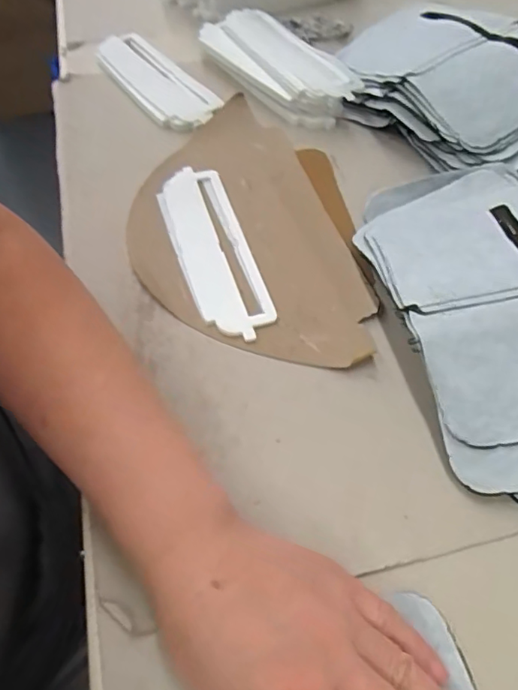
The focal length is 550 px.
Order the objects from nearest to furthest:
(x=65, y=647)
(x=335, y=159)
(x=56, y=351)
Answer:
(x=56, y=351) < (x=65, y=647) < (x=335, y=159)

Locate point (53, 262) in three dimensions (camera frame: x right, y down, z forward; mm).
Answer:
(-124, -50, 333)

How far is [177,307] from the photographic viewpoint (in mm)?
401

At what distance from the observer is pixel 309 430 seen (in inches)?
13.64

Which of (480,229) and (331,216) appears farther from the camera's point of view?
(331,216)

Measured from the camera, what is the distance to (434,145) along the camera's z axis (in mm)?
472

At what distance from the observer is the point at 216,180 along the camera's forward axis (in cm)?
48.0

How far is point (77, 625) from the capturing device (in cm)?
44.3

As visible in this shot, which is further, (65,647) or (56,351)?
(65,647)

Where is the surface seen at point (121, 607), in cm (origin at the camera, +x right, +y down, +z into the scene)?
(-7.1, 13.5, 28.4)

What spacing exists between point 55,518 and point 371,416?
10.41 inches

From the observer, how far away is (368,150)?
506 mm

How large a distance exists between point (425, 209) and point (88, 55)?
0.42m

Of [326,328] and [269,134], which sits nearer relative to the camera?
[326,328]

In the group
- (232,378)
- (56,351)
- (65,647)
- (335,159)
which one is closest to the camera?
(56,351)

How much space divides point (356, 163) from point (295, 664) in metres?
0.40

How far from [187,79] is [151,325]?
0.30 meters

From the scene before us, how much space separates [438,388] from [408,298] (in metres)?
0.06

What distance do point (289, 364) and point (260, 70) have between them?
32.3 centimetres

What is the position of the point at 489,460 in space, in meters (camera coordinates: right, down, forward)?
(0.130, 0.065, 0.311)

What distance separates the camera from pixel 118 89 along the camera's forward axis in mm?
570

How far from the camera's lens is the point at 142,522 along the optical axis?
262 mm

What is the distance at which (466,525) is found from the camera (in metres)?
0.31
